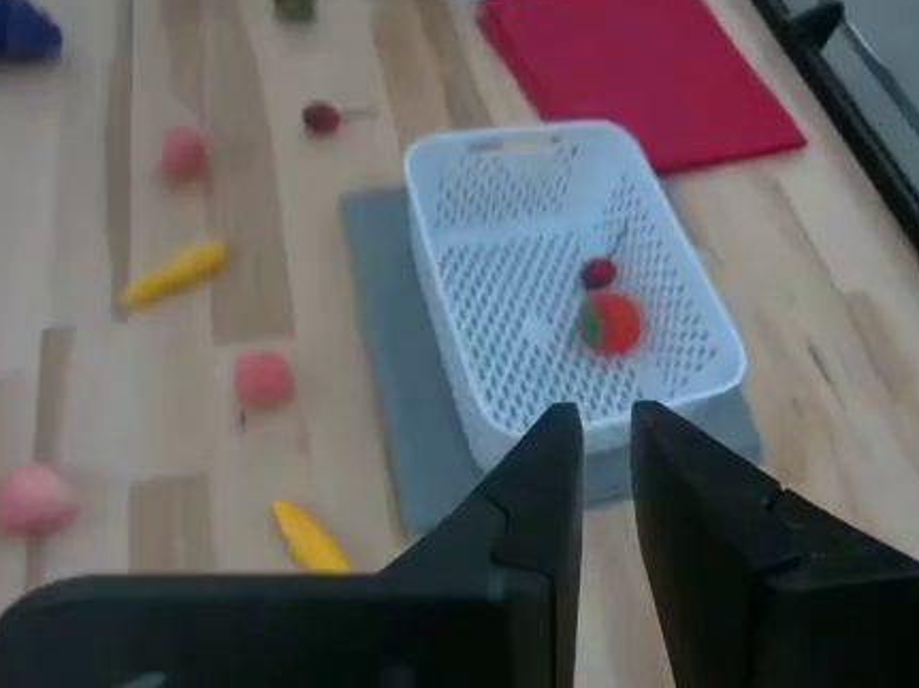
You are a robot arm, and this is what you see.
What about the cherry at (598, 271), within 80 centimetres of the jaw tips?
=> yes
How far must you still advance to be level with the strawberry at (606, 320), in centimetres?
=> Looks like 29.9 centimetres.
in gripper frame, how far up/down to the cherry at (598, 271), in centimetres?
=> The up/down move of the end effector in its own frame that lines it up with the cherry at (598, 271) is 8.4 centimetres down.
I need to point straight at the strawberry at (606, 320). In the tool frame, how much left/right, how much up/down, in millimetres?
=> Shift 30 millimetres to the right and 101 millimetres down.
